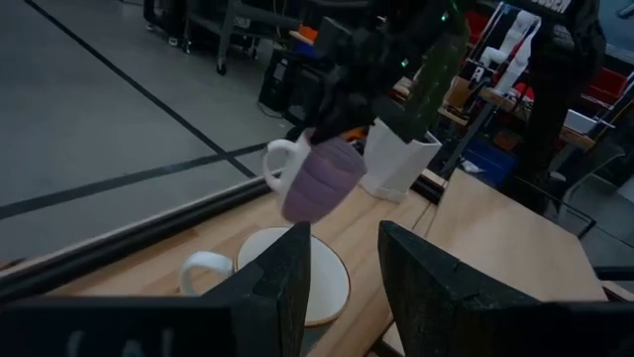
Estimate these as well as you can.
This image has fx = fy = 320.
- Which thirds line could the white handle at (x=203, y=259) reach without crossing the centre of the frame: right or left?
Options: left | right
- left
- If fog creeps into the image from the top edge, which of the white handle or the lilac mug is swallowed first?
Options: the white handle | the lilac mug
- the lilac mug
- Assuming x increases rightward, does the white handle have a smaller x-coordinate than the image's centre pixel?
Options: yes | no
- yes
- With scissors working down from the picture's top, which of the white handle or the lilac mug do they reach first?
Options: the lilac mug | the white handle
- the lilac mug
